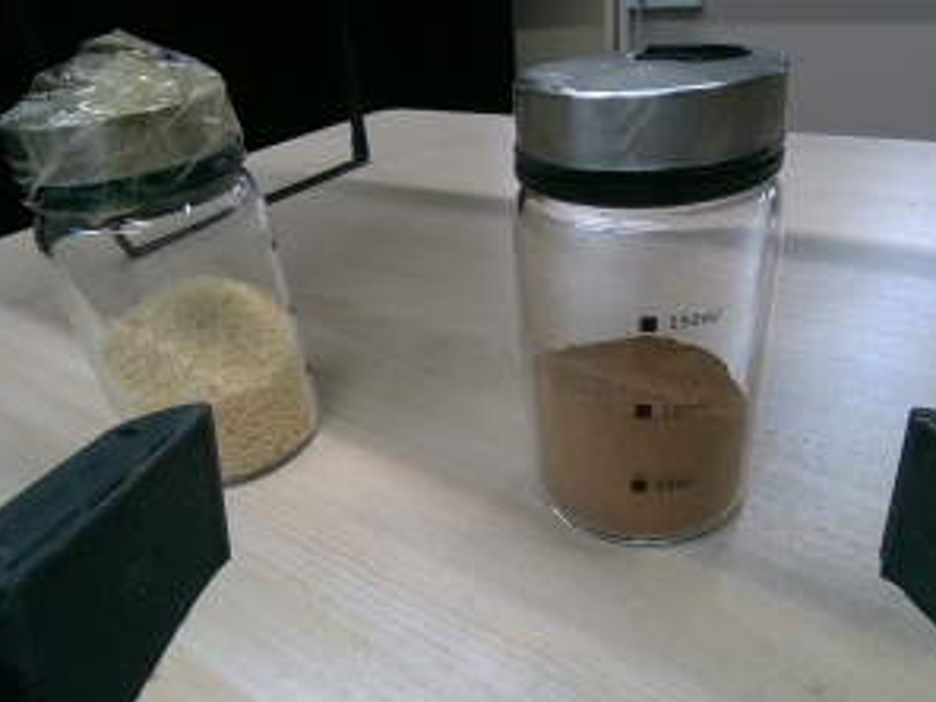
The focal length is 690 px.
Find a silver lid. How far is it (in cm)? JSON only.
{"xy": [671, 105], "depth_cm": 11.8}
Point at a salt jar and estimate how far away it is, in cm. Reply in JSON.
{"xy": [121, 134], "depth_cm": 15.6}
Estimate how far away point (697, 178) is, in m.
0.125
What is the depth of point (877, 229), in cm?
32.6
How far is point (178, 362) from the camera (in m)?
0.186
